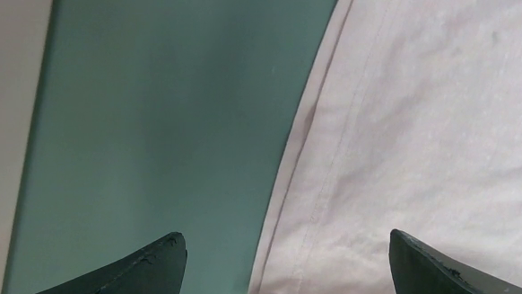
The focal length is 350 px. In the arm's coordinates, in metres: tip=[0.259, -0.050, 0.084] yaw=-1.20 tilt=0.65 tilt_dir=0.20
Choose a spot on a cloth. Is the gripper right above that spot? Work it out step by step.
Cloth: pixel (429, 131)
Where the gripper would land: (273, 200)
Error right in the picture ≈ 0.094 m
Error up in the picture ≈ 0.041 m
Picture right, in the arm's axes = (cos(yaw), sin(yaw)) = (cos(-1.20), sin(-1.20)) = (0.362, -0.932)
Picture up, in the arm's axes = (-sin(yaw), cos(yaw)) = (0.932, 0.362)
Move = error right × picture right + error up × picture up = 0.094 × (0.362, -0.932) + 0.041 × (0.932, 0.362) = (0.072, -0.073) m
New position = tip + move = (0.259, -0.050) + (0.072, -0.073) = (0.331, -0.123) m
Length of the move = √(0.072² + (-0.073)²) = 0.103 m
Lined up (within 0.02 m)? 0.103 ≥ 0.02, so no
